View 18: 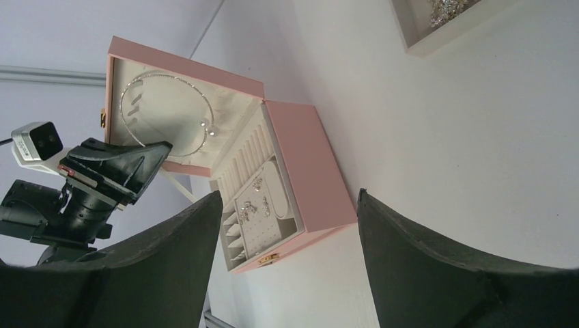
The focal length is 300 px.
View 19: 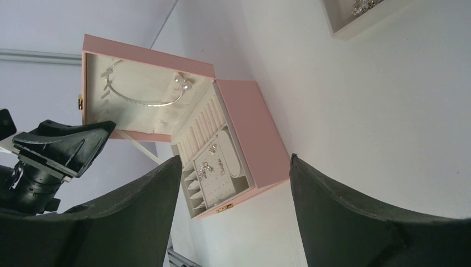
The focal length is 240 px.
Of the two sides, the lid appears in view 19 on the left.
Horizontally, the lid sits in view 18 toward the left.
